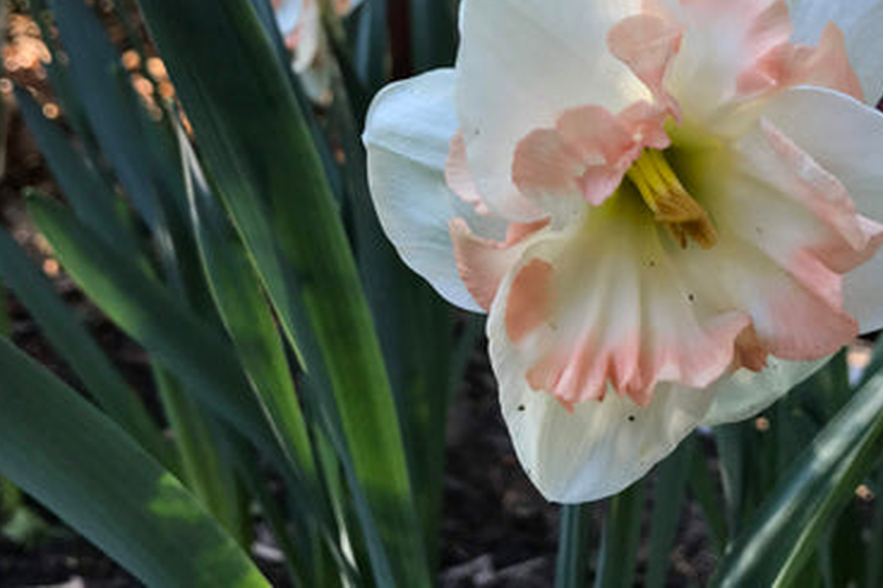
| farther from viewpoint the green leaf @ (248, 320) vs the long strap-shaped leaf @ (238, 126) | green leaf |
